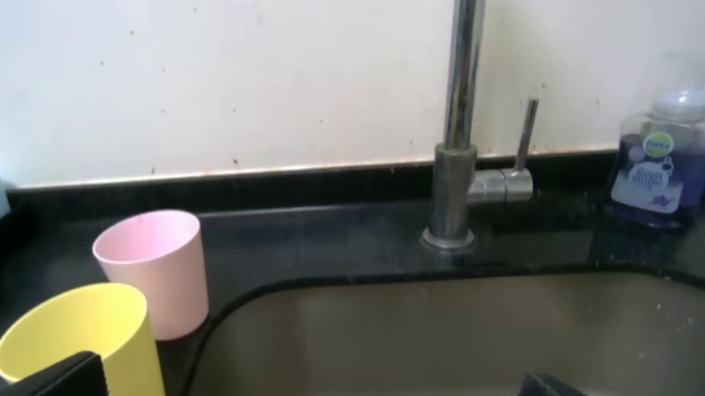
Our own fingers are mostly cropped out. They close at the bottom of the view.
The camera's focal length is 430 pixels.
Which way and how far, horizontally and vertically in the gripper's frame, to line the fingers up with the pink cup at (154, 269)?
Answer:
Left 0.112 m, then down 0.083 m.
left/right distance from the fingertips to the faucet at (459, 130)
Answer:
Right 0.124 m.
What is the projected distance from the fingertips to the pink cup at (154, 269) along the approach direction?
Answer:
0.176 m.
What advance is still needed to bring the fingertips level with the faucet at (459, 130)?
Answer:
0.303 m.
